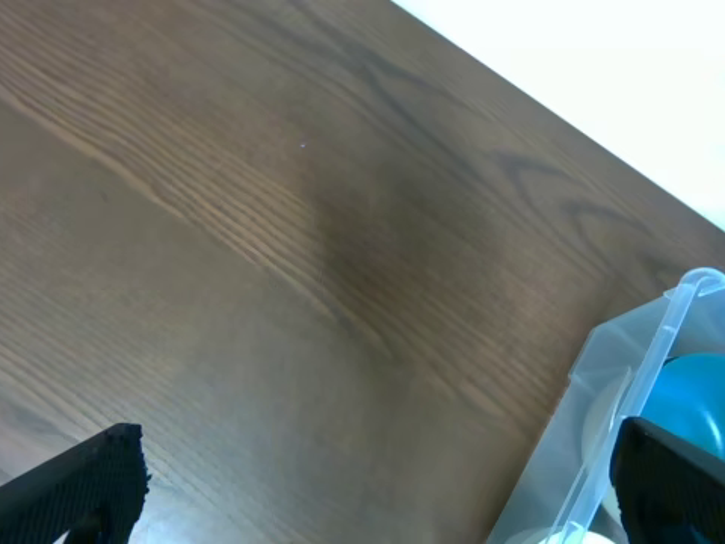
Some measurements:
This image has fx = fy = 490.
I need the actual distance from point [606, 189] to point [437, 274], not the on-screen one.
(1) 0.136 meters
(2) 0.240 meters
(3) 0.077 meters
(4) 0.044 meters
(2) 0.240 meters
Check whether the distance from the camera to point [524, 357] is below 0.3 meters.
(1) No
(2) Yes
(1) No
Work out how far point [437, 274] is from the camera's viewpoint.
(1) 0.272 meters
(2) 0.848 meters
(3) 0.480 meters
(3) 0.480 meters
